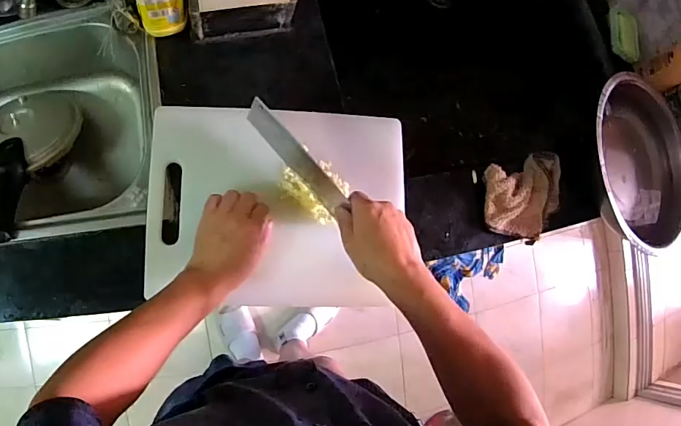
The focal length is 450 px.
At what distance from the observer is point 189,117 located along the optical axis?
1.916 ft

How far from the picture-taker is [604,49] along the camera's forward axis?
821 mm

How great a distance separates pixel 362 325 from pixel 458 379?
93.3 centimetres

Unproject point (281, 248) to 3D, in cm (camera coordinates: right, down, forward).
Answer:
(-15.8, 9.6, 121.1)

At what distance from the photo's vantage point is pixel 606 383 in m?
1.485

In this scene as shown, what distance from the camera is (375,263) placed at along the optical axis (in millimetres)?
476

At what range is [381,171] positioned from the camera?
0.645m

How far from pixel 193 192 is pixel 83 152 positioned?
345mm

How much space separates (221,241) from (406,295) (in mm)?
222

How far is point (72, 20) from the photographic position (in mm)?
559

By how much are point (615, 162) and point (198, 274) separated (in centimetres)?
73.7

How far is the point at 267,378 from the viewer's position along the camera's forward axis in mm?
462

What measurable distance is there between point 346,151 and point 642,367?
157.6 centimetres

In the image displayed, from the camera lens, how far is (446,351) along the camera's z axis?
17.02 inches

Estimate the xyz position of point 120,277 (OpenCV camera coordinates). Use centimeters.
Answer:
(-29.4, 9.1, 55.2)

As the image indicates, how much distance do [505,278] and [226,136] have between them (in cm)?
119.9

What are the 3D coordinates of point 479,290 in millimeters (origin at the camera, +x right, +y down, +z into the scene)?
(480, 255, 1461)

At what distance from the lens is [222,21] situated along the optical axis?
1.940 ft
